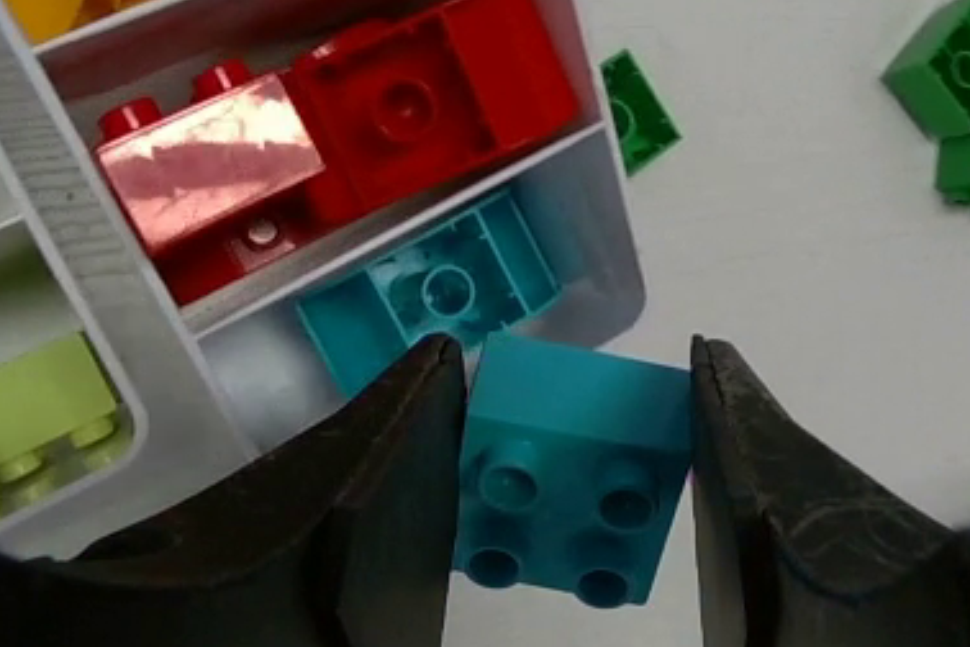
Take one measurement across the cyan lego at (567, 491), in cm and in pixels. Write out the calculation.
Real size ≈ 3.5 cm
Endpoints: (549, 588), (594, 351)
Apparent size = √((594 - 549)² + (588 - 351)²) = 241 px
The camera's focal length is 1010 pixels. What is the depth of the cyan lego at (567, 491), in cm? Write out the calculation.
Distance = focal length · real size / apparent size = 1010 · 3.5 / 241 = 14.7 cm
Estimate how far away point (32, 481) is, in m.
0.20
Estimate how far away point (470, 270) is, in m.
0.25
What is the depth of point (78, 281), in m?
0.18
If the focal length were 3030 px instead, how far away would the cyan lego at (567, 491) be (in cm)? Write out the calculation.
Distance = focal length · real size / apparent size = 3030 · 3.5 / 241 = 44.0 cm
